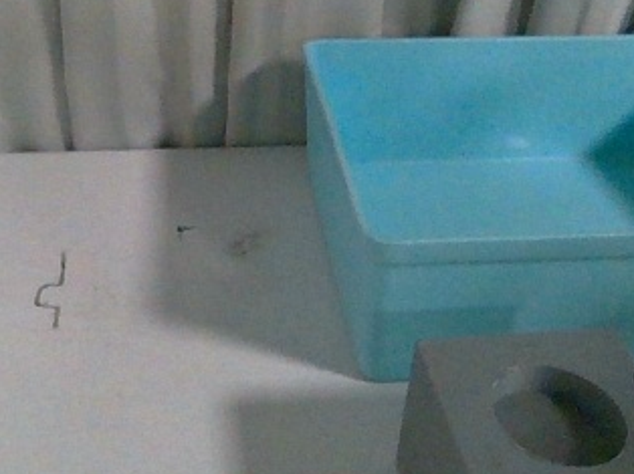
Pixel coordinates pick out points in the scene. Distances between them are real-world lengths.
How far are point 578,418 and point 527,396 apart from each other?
0.80 inches

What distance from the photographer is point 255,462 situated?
0.401 meters

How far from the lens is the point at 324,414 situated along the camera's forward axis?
428mm

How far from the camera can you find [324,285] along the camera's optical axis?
50.8 cm

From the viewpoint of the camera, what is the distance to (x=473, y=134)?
2.052ft

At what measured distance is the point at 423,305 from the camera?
1.332 ft

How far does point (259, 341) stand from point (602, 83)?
1.102ft

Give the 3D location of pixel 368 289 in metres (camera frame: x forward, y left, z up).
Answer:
(0.403, -0.024, -0.025)

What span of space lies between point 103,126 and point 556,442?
0.406 metres

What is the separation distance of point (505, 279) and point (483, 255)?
2.1 cm

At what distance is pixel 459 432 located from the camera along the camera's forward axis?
1.046ft

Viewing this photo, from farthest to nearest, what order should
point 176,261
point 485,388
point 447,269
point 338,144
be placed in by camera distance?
point 176,261, point 338,144, point 447,269, point 485,388

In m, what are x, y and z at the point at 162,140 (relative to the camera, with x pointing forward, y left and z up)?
(0.626, 0.122, 0.077)

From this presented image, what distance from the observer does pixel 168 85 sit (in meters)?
0.593

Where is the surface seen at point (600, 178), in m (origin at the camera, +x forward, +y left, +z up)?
(0.628, -0.210, 0.045)

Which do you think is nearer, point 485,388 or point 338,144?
point 485,388

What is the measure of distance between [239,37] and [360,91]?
0.319 feet

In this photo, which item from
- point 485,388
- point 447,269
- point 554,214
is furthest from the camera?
point 554,214

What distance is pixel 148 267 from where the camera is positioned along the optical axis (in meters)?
0.509

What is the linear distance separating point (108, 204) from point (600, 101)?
375 mm

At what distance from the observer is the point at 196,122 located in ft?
2.028

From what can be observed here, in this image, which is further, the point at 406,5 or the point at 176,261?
the point at 406,5

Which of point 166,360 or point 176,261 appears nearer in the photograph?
point 166,360
